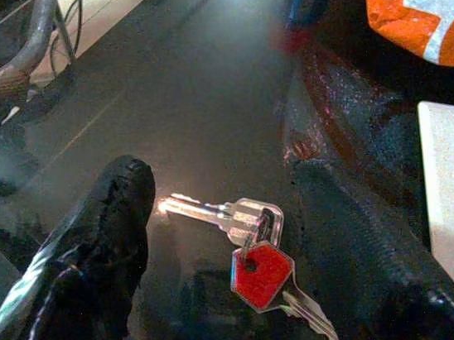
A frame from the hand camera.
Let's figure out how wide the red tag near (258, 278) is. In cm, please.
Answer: 2.0 cm
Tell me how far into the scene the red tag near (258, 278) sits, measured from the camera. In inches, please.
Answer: 4.6 in
